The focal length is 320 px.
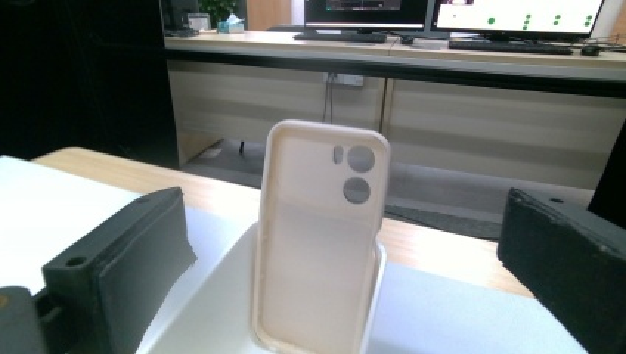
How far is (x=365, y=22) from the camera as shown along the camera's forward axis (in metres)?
1.55

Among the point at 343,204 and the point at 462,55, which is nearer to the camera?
the point at 343,204

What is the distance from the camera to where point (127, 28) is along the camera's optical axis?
1210 mm

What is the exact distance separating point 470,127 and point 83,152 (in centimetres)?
128.7

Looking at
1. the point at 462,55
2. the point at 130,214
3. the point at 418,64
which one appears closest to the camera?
the point at 130,214

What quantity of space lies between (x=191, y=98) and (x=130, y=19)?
0.52 meters

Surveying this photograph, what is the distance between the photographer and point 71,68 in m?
1.36

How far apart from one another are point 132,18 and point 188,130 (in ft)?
2.25

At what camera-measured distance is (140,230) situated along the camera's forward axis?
0.07m

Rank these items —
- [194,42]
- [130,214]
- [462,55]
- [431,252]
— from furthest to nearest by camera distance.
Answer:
1. [194,42]
2. [462,55]
3. [431,252]
4. [130,214]

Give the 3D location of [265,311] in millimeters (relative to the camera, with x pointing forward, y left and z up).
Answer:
(244, 36, -104)

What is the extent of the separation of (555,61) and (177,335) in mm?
1370

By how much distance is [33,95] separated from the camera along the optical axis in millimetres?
1266

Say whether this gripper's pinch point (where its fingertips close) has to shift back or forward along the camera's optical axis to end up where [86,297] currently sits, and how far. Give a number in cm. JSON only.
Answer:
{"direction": "back", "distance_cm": 5.7}

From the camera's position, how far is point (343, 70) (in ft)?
3.24

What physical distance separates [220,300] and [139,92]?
137.4cm

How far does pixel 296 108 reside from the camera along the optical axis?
1498 millimetres

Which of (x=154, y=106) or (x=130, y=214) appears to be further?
(x=154, y=106)

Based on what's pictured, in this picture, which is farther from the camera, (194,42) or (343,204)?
(194,42)

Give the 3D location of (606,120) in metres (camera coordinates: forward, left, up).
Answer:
(1.131, -1.042, 0.199)

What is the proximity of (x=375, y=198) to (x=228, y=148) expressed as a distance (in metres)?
2.13

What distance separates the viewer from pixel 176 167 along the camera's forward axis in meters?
1.47

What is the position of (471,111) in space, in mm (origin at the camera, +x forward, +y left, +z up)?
(1266, -631, 257)

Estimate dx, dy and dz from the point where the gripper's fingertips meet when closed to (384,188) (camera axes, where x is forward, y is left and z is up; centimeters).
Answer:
(9.2, -3.7, -0.1)

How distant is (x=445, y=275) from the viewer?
1.101 ft

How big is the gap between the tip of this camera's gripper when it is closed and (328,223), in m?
0.11

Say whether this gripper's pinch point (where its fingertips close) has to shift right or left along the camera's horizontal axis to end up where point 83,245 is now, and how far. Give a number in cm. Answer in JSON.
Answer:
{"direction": "left", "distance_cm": 5.3}
